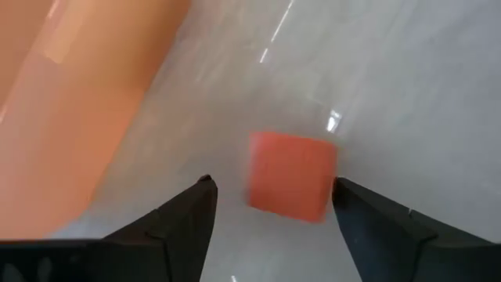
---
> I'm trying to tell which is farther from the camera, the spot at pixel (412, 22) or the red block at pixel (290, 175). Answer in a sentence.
Of the spot at pixel (412, 22) and the red block at pixel (290, 175), the more distant from the viewpoint is the spot at pixel (412, 22).
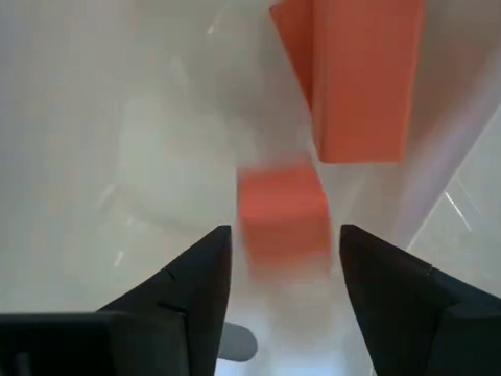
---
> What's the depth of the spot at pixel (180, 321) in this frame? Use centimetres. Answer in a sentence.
The distance between the lens and the spot at pixel (180, 321) is 5.8 cm.
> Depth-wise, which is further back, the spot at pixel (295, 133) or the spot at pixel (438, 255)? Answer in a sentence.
Of the spot at pixel (295, 133) and the spot at pixel (438, 255), the one with the larger depth is the spot at pixel (438, 255).
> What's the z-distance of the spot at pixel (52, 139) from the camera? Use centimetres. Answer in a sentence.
The range from the camera to the spot at pixel (52, 139) is 18.4 cm.
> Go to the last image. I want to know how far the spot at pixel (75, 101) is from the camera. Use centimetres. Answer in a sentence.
From where the picture was taken, the spot at pixel (75, 101) is about 17.3 cm away.
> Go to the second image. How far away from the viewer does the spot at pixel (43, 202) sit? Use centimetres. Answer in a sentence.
Looking through the camera, the spot at pixel (43, 202) is about 20.2 cm away.
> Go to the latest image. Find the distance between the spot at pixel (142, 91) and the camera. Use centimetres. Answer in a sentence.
Looking through the camera, the spot at pixel (142, 91) is about 16.8 cm away.
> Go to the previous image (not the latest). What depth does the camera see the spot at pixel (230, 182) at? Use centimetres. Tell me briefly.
The depth of the spot at pixel (230, 182) is 14.1 cm.
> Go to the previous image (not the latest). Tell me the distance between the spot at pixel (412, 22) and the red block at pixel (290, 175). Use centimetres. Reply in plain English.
Straight-line distance, the spot at pixel (412, 22) to the red block at pixel (290, 175): 10.8 cm.
